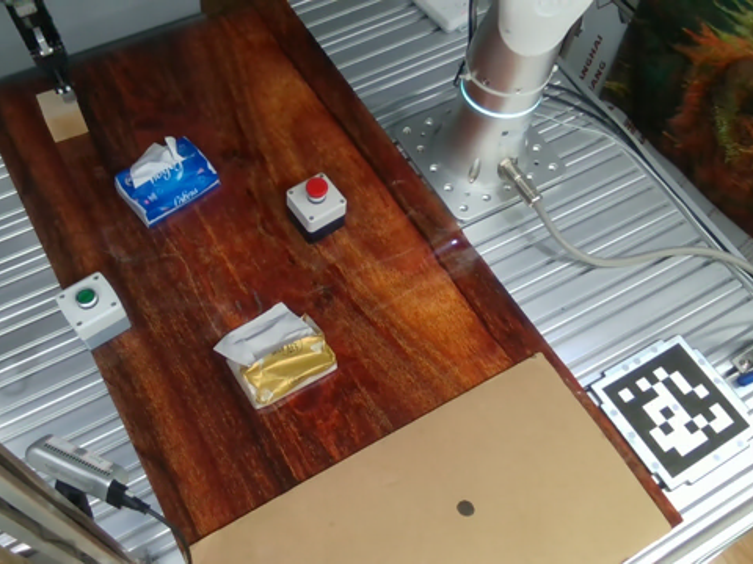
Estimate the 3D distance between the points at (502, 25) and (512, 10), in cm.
3.7
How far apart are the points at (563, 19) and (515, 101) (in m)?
0.154
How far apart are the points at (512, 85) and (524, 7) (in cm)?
14.3
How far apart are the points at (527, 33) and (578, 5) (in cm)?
6.8
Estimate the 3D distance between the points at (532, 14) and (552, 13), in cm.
2.5
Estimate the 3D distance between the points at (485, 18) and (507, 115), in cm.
15.3
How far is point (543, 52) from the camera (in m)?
0.973
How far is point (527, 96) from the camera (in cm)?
105.1
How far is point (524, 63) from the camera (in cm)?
98.7
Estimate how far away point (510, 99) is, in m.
1.048
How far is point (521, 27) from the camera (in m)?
0.928
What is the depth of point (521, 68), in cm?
99.5
